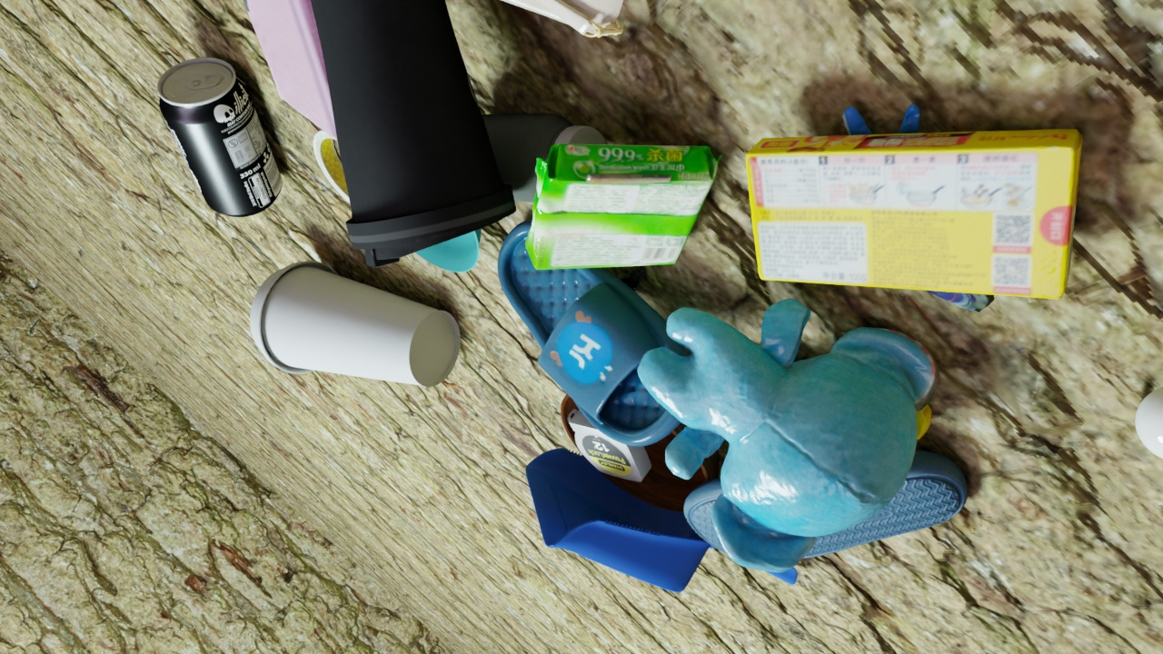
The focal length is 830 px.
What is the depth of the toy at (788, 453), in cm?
54.6
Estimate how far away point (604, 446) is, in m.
0.68
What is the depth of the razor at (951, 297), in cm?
46.3
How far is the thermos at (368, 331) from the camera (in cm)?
92.0
